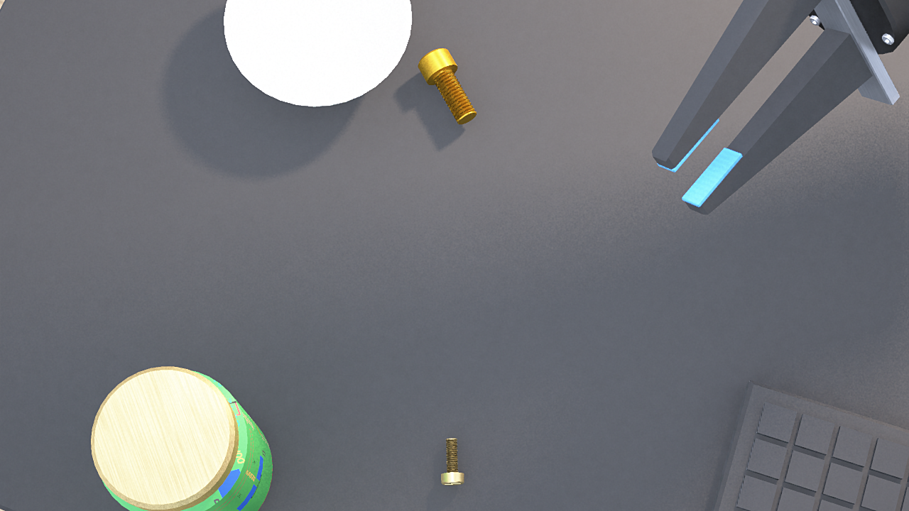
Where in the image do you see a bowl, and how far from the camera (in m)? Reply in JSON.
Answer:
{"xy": [317, 46], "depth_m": 0.794}

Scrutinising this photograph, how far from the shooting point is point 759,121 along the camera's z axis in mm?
594

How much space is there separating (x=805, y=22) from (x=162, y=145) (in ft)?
1.167

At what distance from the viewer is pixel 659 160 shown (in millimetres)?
570

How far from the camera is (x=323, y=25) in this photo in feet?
2.617

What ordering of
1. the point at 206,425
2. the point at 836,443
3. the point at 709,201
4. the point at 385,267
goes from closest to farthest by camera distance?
1. the point at 709,201
2. the point at 206,425
3. the point at 836,443
4. the point at 385,267

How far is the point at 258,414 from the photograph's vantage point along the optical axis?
0.742 m

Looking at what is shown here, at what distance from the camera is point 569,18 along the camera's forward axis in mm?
801

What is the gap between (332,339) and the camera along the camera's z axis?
75.2 cm

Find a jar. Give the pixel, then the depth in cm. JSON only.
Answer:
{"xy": [180, 445], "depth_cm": 62.7}

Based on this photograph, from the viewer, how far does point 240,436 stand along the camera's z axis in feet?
2.117

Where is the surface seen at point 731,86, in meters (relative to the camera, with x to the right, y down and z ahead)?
(0.108, -0.066, 0.570)

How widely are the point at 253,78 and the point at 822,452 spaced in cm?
34.5

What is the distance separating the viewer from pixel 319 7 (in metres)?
0.801

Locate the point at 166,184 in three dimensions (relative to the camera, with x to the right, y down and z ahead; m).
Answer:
(-0.153, -0.038, 0.777)

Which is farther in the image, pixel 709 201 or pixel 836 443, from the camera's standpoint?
pixel 836 443

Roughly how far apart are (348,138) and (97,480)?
22.0 cm

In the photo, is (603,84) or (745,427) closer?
(745,427)

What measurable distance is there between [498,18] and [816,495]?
0.997 ft
